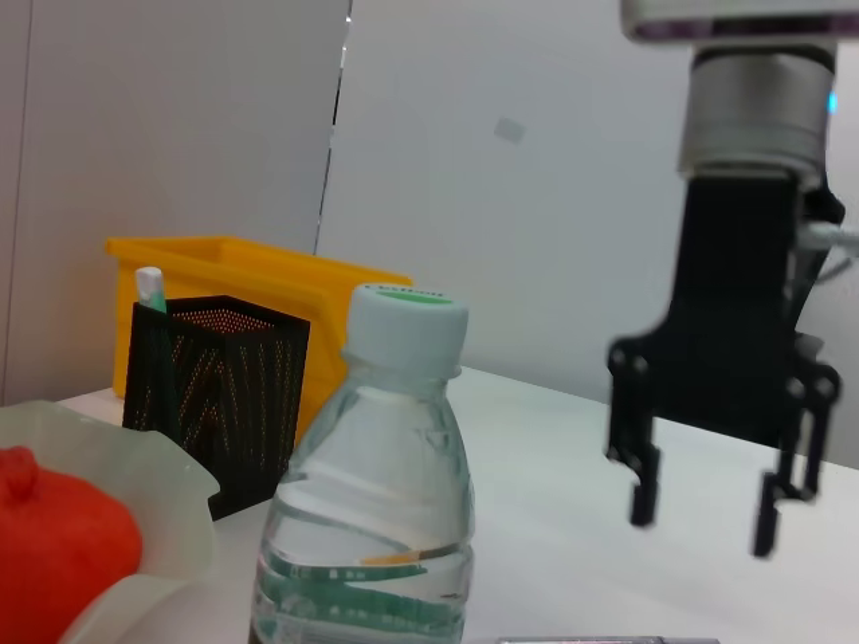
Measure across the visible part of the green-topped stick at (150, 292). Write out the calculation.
Physical span ~ 2.4 cm
Endpoints: (148, 267), (152, 308)
Apparent span = sqrt((152 - 148)**2 + (308 - 267)**2) = 41 px
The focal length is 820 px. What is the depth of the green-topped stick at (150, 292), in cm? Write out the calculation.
Depth = focal length * physical span / apparent span = 820 * 2.4 / 41 = 48.0 cm
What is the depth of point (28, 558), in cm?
29.8
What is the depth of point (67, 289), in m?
0.63
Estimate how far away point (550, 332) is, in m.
0.89
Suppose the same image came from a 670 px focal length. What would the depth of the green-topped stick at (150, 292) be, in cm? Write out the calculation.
Depth = focal length * physical span / apparent span = 670 * 2.4 / 41 = 39.2 cm
